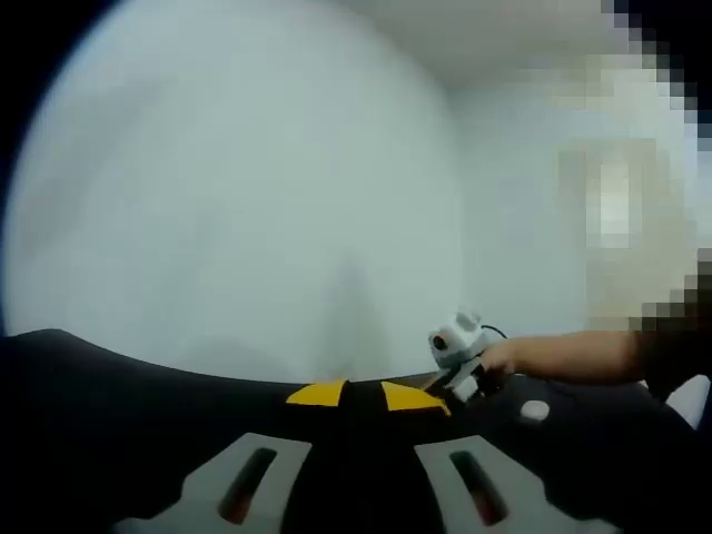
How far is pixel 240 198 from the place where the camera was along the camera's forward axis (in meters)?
0.393

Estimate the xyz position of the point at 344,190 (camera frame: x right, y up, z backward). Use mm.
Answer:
(-47, 209, -561)

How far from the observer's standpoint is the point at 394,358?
630mm

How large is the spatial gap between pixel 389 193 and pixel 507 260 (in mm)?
536

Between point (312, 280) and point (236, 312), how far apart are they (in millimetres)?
173

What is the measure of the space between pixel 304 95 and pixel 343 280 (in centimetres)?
52.3

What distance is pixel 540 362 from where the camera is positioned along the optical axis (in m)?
0.239

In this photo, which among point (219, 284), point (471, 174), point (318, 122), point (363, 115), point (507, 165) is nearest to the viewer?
point (219, 284)

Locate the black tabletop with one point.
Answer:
(111, 391)

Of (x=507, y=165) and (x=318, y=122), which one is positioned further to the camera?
(x=507, y=165)

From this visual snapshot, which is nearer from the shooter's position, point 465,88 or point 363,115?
point 363,115

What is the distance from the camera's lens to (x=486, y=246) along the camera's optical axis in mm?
879

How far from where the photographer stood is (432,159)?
0.862m

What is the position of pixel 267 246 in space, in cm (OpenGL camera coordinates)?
(-18.4, 5.4, -42.6)

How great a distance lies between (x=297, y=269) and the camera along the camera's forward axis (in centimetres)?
46.5

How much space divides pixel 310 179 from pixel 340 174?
3.71 inches

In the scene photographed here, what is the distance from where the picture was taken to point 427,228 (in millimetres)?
782

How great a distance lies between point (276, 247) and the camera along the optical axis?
0.438 metres
